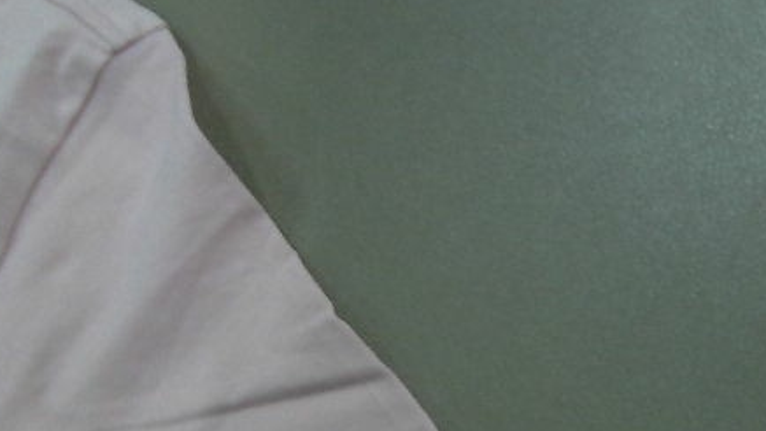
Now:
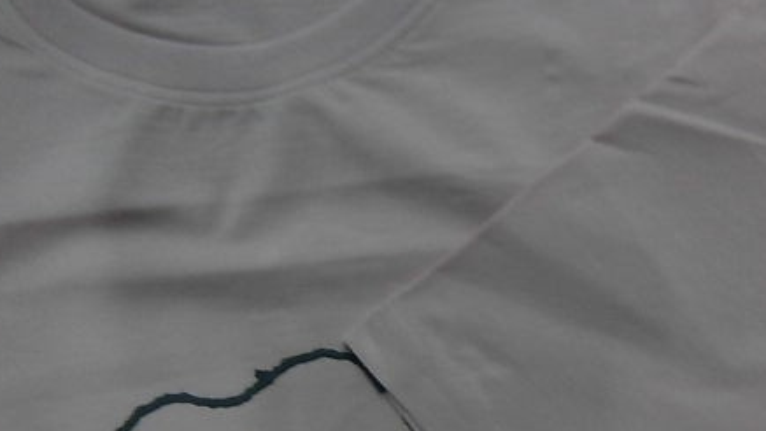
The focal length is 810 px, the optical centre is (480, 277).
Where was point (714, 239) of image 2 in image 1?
out of view
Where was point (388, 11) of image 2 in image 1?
out of view
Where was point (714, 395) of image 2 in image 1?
out of view
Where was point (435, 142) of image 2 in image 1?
out of view
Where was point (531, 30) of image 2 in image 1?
out of view
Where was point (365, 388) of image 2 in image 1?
out of view
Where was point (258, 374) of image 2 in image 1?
out of view
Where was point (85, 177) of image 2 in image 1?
out of view
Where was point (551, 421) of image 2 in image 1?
out of view
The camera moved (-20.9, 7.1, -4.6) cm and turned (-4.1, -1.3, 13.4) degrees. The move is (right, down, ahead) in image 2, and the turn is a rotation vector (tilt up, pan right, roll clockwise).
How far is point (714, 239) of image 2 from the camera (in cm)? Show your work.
Same point in image 1: out of view, so can't triangulate
Estimated depth ~ 24.2 cm
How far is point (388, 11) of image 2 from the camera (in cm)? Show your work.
Same point in image 1: out of view, so can't triangulate
Estimated depth ~ 26.5 cm
